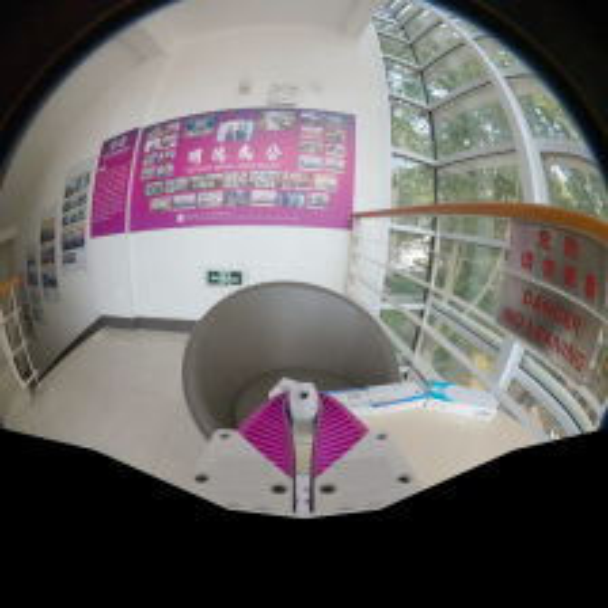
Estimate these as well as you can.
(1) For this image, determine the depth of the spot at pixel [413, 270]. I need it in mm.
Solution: 2349
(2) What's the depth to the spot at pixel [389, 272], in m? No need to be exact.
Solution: 2.35
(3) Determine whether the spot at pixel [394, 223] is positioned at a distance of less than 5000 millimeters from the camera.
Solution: yes
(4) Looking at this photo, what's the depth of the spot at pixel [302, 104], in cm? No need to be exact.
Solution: 162
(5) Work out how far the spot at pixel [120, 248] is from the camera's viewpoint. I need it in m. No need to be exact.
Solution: 1.84
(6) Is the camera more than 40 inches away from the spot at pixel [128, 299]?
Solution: yes
